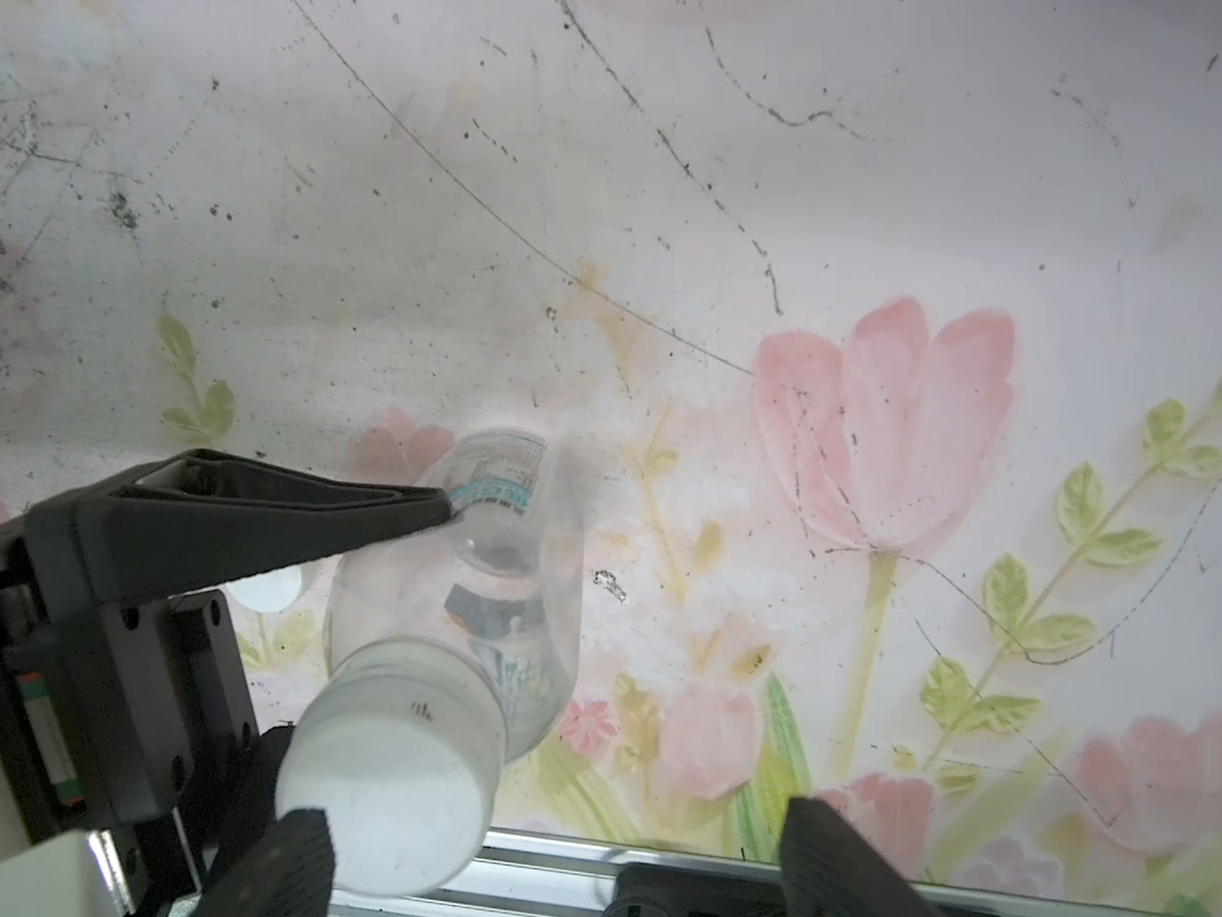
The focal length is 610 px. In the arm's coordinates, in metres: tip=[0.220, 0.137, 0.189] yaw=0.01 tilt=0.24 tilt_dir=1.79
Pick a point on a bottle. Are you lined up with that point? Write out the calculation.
Bottle: at (452, 627)
Going straight down, the gripper lands at: (574, 511)
Offset right in the image: about -0.025 m
Offset up in the image: about 0.012 m, after correcting for the viewing angle (in raw pixels, the point is below the landing spot)
Image right, in the arm's axes = (cos(yaw), sin(yaw)) = (cos(0.01), sin(0.01)) = (1.000, 0.010)
Image up, in the arm's axes = (-sin(yaw), cos(yaw)) = (-0.010, 1.000)
Move = offset right * image right + offset up * image up = -0.025 * (1.000, 0.010) + 0.012 * (-0.010, 1.000) = (-0.025, 0.012) m
Target = tip + move = (0.220, 0.137) + (-0.025, 0.012) = (0.195, 0.149) m
Distance to move = sqrt((-0.025)^2 + 0.012^2) = 0.028 m
Lined up (within 0.02 m)? 0.028 >= 0.02, so no
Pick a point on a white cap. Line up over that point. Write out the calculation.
White cap: at (398, 737)
Going straight down, the gripper lands at: (574, 511)
Offset right in the image: about -0.029 m
Offset up in the image: about 0.006 m, after correcting for the viewing angle (in raw pixels, the point is below the landing spot)
Image right, in the arm's axes = (cos(yaw), sin(yaw)) = (cos(0.01), sin(0.01)) = (1.000, 0.010)
Image up, in the arm's axes = (-sin(yaw), cos(yaw)) = (-0.010, 1.000)
Move = offset right * image right + offset up * image up = -0.029 * (1.000, 0.010) + 0.006 * (-0.010, 1.000) = (-0.029, 0.006) m
Target = tip + move = (0.220, 0.137) + (-0.029, 0.006) = (0.191, 0.143) m
Distance to move = sqrt((-0.029)^2 + 0.006^2) = 0.030 m
Lined up to begin with (within 0.02 m)? 0.030 >= 0.02, so no
